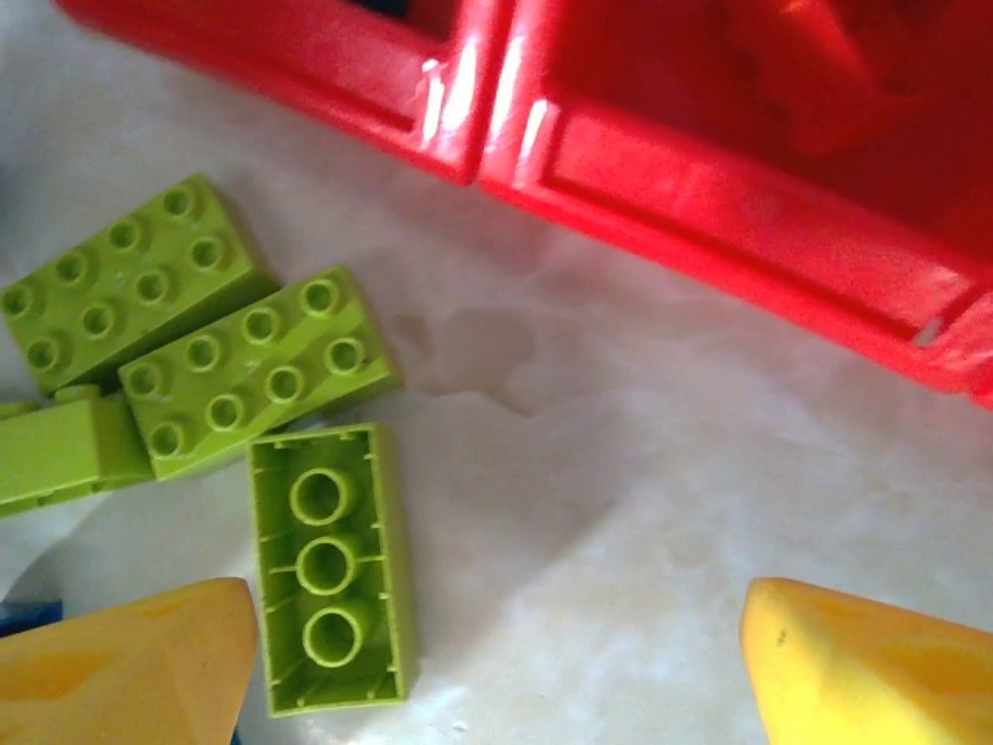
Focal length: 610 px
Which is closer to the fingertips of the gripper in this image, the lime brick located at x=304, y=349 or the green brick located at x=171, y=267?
the lime brick
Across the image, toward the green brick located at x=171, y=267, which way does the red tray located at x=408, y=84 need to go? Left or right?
left
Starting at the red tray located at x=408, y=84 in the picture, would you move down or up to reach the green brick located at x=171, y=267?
down
